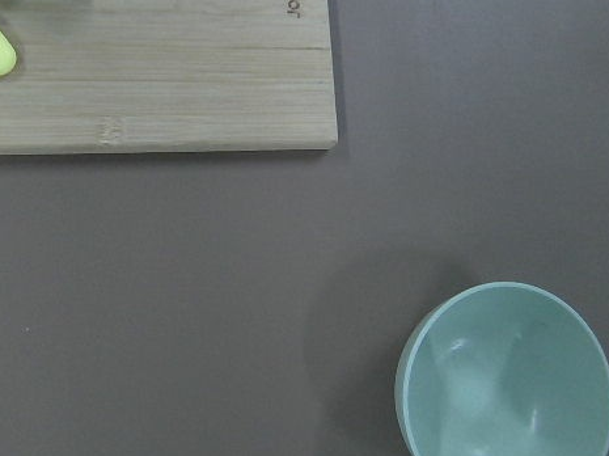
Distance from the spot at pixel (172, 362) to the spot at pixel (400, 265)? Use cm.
Approx. 16.2 cm

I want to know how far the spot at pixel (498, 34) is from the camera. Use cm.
Approx. 45.3 cm

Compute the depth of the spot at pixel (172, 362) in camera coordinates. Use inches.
Approx. 14.5 in

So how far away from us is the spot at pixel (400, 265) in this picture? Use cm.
Approx. 41.4 cm

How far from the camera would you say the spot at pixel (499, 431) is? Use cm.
Approx. 41.5 cm

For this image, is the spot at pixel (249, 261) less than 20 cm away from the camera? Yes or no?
No

